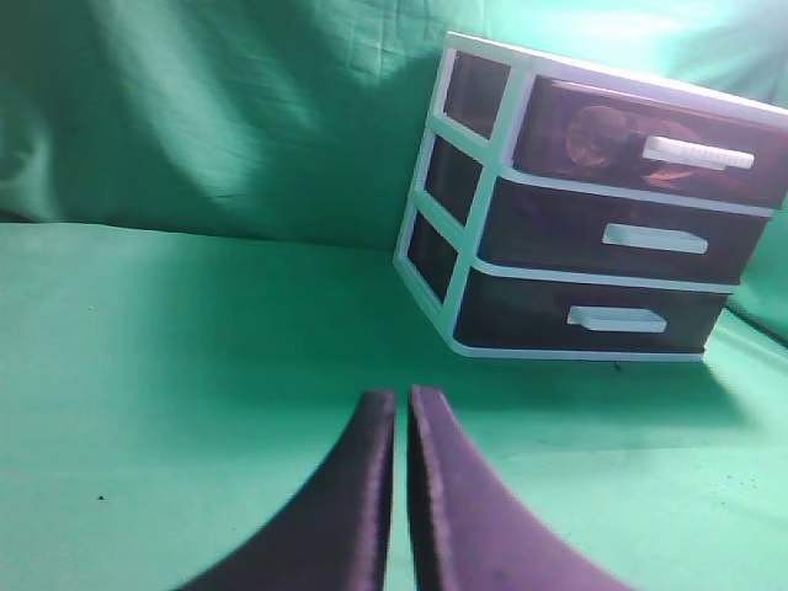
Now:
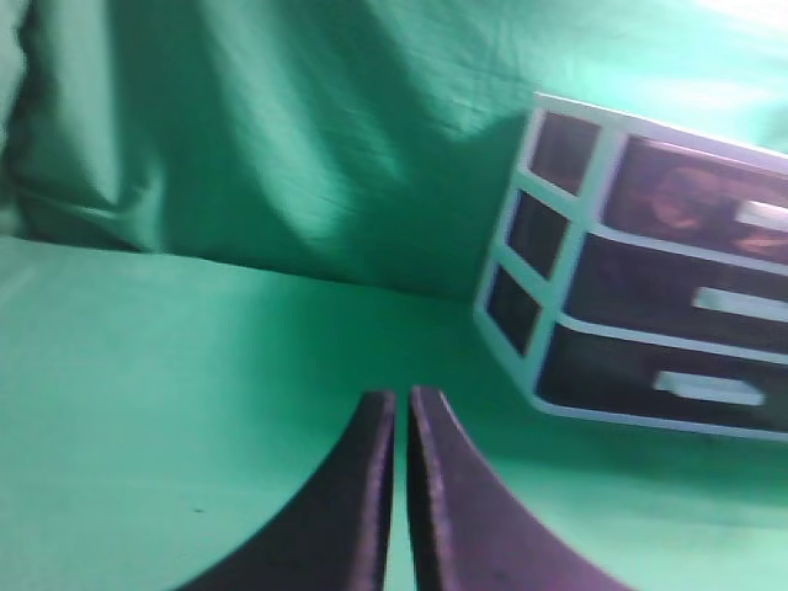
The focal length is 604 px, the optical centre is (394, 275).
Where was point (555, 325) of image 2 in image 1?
[471, 270]
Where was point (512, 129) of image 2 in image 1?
[426, 71]
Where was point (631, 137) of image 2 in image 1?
[539, 78]
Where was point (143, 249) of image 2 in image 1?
[34, 219]
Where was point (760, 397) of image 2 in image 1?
[662, 323]
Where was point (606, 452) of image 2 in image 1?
[525, 389]
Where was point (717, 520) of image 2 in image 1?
[626, 444]
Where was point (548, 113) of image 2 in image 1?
[459, 54]
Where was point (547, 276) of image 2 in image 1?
[463, 221]
